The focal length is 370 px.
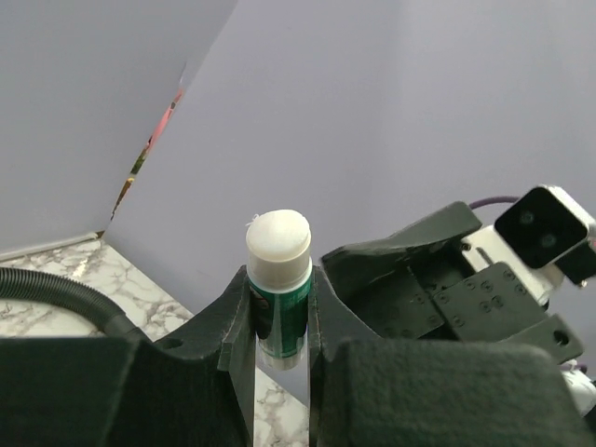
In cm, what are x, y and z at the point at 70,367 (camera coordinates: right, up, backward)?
(-2.1, -1.3, -3.3)

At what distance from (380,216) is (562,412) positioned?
726mm

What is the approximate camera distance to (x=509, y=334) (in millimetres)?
201

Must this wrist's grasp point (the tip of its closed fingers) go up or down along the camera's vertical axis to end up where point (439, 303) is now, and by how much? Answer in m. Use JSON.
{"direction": "down", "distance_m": 0.026}

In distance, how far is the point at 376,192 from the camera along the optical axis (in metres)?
0.73

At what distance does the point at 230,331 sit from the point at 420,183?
2.248 ft

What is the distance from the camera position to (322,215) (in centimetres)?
77.0

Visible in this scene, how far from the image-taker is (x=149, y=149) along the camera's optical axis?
849 millimetres

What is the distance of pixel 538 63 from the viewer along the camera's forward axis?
24.78 inches

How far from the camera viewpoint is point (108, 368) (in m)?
0.03

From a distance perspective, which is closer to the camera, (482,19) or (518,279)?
(518,279)

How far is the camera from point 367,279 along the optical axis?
210mm

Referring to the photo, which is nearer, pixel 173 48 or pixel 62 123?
pixel 62 123

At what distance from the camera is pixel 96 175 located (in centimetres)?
75.6

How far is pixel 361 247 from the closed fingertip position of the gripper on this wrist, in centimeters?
4.4

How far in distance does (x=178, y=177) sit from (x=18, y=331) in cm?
42.8

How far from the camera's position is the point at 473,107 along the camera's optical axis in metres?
0.67

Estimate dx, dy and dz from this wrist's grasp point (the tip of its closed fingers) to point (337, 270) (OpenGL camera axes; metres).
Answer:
(0.024, -0.002, -0.026)

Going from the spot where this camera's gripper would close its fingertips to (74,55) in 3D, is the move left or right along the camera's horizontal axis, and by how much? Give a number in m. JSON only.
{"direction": "left", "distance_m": 0.329}

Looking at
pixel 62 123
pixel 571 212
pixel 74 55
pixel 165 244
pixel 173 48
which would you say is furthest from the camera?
pixel 165 244

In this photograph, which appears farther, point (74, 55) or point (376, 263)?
point (74, 55)

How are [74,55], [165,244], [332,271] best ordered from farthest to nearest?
[165,244]
[74,55]
[332,271]

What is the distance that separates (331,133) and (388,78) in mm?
148

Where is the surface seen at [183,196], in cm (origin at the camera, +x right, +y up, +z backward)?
(-27.1, 7.4, -84.2)

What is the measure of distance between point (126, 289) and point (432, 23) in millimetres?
797

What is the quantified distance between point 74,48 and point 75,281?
37.9 cm

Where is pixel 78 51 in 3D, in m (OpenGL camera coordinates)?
(-0.330, 0.261, -0.535)
